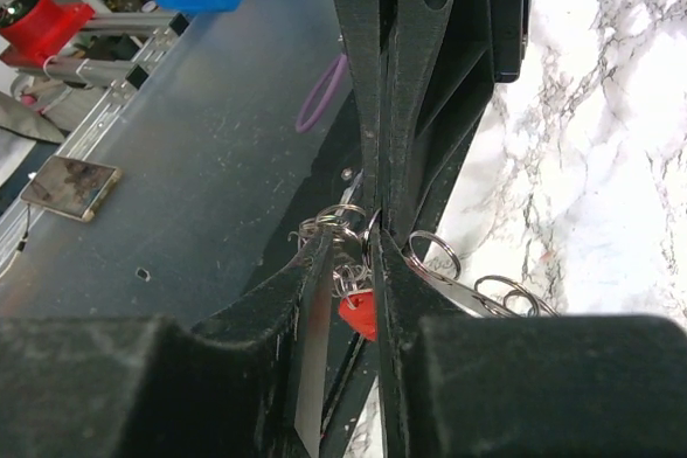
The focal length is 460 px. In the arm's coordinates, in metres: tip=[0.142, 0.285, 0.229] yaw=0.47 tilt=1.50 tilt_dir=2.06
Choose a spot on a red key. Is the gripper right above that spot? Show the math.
Red key: at (361, 317)
Going straight down, the gripper lands at: (359, 249)
Offset right in the picture: about -0.010 m
Offset up in the picture: about -0.013 m
Picture right, in the arm's axes = (cos(yaw), sin(yaw)) = (cos(0.47), sin(0.47)) = (0.892, 0.453)
Picture up, in the arm's axes = (-sin(yaw), cos(yaw)) = (-0.453, 0.892)
Move = offset right * picture right + offset up * picture up = -0.010 * (0.892, 0.453) + (-0.013) * (-0.453, 0.892) = (-0.003, -0.016) m
Target = tip + move = (0.142, 0.285) + (-0.003, -0.016) = (0.139, 0.269) m
Length of the move = sqrt((-0.003)^2 + (-0.016)^2) = 0.016 m
Lined up (within 0.02 m)? 0.016 < 0.02, so yes
